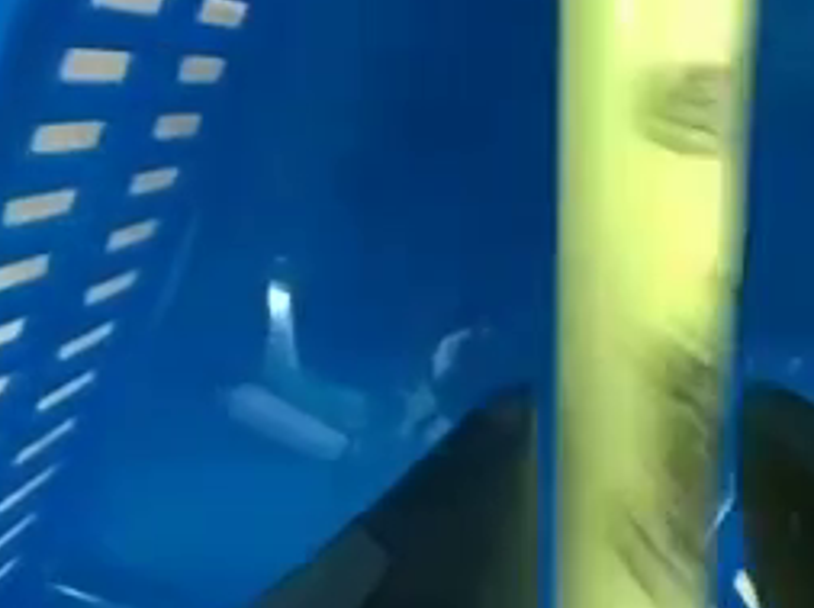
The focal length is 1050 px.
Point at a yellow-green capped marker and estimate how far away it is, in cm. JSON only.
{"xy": [645, 172], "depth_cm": 9.5}
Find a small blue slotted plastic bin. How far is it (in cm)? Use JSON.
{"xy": [213, 268], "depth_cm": 14.3}
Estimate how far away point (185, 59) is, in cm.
12.0
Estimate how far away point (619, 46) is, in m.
0.094
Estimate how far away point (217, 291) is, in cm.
14.3
